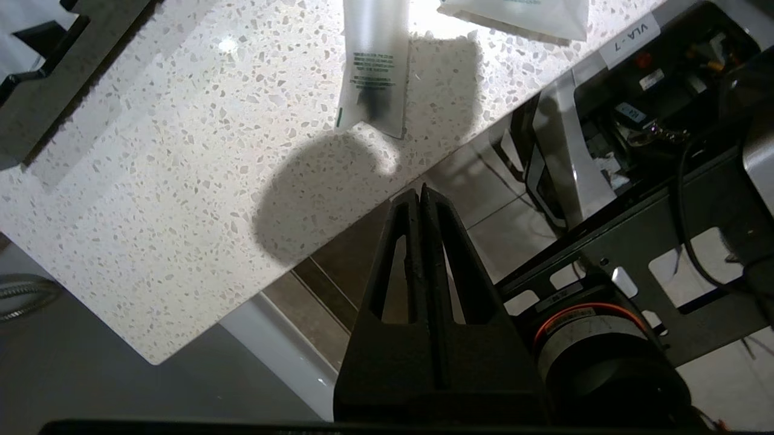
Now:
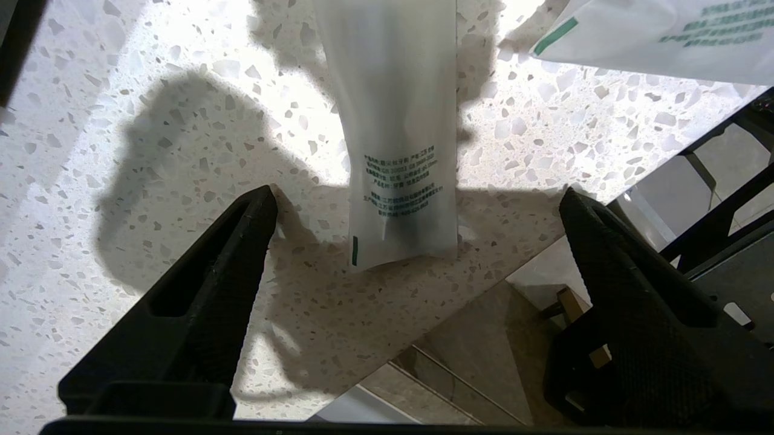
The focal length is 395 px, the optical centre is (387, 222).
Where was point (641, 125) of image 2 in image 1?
[515, 69]
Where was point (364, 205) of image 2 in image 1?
[349, 85]
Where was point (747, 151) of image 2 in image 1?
hidden
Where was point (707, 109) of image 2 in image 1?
[551, 65]
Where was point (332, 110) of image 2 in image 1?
[341, 33]
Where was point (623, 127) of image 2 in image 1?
[504, 69]
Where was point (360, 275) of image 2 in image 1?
[340, 149]
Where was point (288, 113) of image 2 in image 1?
[316, 32]
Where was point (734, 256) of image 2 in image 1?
[620, 226]
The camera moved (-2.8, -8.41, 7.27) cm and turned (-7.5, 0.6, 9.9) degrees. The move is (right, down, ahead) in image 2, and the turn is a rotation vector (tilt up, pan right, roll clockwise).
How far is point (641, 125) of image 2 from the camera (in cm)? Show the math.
In image 1: (515, 69)
Lens distortion: small
Corrected for the turn = (515, 69) rotated by (7.5, -0.6, -9.9) degrees = (484, -14)
Shift in x = 484 - 641 = -157 px
Pixels from centre = 484 - 387 = 97 px
Depth = (focal length * move right - pixels from centre * move ahead) / shift = (395 * (-2.8) - 97 * 7.27) / (-157) = (-1106 - 705.19) / (-157) = -1811.19 / (-157) = 11.5 cm
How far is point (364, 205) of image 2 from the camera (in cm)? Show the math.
In image 1: (349, 85)
Lens distortion: small
Corrected for the turn = (349, 85) rotated by (7.5, -0.6, -9.9) degrees = (314, 34)
Shift in y = 34 - 205 = -171 px
Pixels from centre = 34 - 222 = -188 px
Depth = (focal length * move down - pixels from centre * move ahead) / shift = (395 * (-8.41) - (-188) * 7.27) / (-171) = (-3321.95 - (-1366.76)) / (-171) = -1955.19 / (-171) = 11.4 cm
